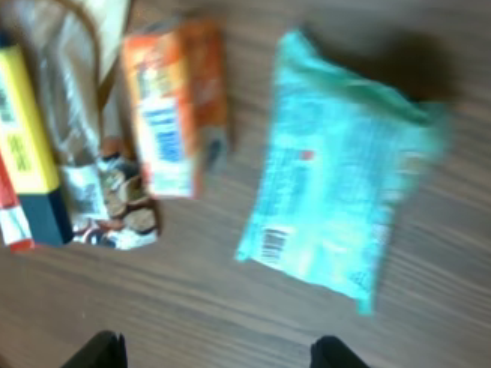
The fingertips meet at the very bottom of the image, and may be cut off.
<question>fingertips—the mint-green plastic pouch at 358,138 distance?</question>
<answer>13.2 cm</answer>
